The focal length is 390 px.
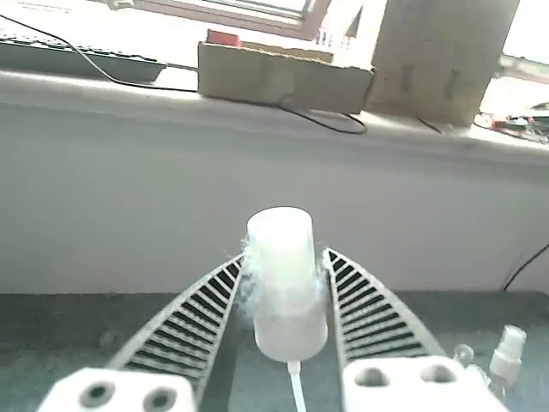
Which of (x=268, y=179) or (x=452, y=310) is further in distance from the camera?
(x=452, y=310)

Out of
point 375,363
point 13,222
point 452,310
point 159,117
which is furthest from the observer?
point 452,310

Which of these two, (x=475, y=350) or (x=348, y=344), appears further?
(x=475, y=350)

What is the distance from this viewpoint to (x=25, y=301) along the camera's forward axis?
0.488m

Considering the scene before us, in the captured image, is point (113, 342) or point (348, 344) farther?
point (113, 342)

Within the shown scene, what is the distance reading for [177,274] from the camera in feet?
1.697

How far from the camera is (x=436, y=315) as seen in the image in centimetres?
61.2

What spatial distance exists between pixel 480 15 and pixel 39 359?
66.8 centimetres

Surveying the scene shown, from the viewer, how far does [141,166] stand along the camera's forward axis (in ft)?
1.459

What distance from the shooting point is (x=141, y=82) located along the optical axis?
1.305 feet

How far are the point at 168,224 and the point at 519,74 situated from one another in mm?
1106

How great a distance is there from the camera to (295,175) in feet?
1.650

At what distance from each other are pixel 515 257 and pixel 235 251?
1.676 feet

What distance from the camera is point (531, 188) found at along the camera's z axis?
2.057 ft

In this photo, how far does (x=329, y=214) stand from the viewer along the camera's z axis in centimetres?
54.4

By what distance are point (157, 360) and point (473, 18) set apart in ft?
1.881

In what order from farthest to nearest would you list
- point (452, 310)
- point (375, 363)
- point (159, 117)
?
point (452, 310) > point (159, 117) > point (375, 363)

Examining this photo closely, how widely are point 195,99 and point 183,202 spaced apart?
0.137 metres

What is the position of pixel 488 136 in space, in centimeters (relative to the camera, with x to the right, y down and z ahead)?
(30.5, -9.9, 55.4)

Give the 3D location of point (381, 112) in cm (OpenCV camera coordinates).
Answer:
(14.8, -13.0, 53.7)

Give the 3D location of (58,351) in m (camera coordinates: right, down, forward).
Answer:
(-0.237, 0.160, 0.428)

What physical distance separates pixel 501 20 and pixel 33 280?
2.221 ft

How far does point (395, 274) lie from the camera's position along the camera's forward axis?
0.631 metres
